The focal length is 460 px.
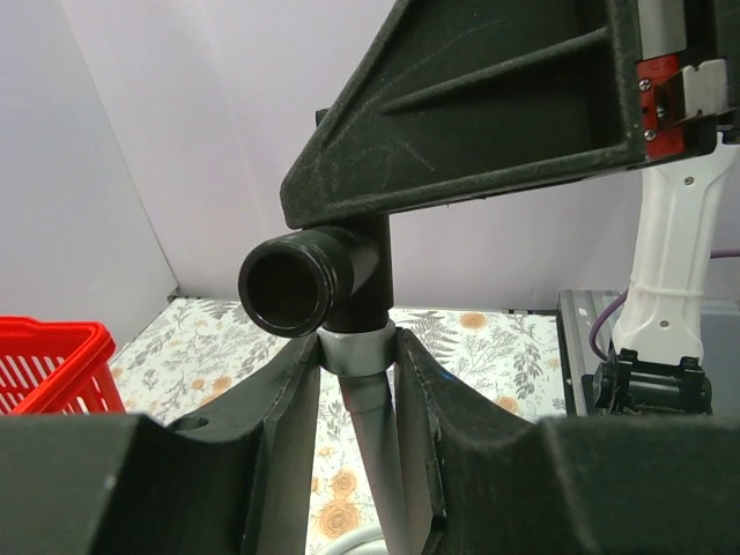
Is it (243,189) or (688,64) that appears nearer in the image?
(688,64)

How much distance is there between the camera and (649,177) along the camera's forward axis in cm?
37.3

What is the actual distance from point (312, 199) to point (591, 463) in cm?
9.4

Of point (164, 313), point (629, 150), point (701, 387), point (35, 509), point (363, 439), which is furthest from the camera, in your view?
point (164, 313)

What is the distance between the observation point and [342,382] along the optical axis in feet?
0.443

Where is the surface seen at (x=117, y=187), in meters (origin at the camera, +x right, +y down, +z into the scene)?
(-0.429, -0.165, 0.792)

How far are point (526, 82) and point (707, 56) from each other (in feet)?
0.102

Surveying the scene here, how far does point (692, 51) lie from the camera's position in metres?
0.085

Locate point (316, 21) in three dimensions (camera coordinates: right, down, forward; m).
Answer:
(-0.059, -0.345, 0.596)

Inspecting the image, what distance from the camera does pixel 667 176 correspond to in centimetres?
35.7

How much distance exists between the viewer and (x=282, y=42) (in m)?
0.622

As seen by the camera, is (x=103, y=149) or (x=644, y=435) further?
(x=103, y=149)

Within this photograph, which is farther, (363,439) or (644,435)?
(363,439)

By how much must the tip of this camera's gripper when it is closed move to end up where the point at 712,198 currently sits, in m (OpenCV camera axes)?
(0.277, -0.083, 0.202)

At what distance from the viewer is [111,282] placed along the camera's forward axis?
79.2 cm

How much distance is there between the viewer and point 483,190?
0.097 metres

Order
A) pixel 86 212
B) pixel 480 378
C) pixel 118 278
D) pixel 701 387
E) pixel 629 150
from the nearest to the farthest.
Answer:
pixel 629 150, pixel 701 387, pixel 480 378, pixel 86 212, pixel 118 278

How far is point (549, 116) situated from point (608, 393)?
1.345 ft

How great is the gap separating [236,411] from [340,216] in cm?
5.4

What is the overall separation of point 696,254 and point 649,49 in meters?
0.358

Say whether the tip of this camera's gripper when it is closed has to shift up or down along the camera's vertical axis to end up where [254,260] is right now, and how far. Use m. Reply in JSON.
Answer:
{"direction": "up", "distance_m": 0.022}

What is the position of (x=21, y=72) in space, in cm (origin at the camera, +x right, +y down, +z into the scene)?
(-47.8, -29.5, 63.1)

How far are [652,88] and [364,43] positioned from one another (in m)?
0.583

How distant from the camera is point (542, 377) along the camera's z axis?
0.596m

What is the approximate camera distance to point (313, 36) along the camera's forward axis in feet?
1.993

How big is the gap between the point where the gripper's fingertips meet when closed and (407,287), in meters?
0.665

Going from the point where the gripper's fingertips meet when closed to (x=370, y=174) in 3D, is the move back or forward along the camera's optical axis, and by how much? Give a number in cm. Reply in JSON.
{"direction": "back", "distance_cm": 4.0}
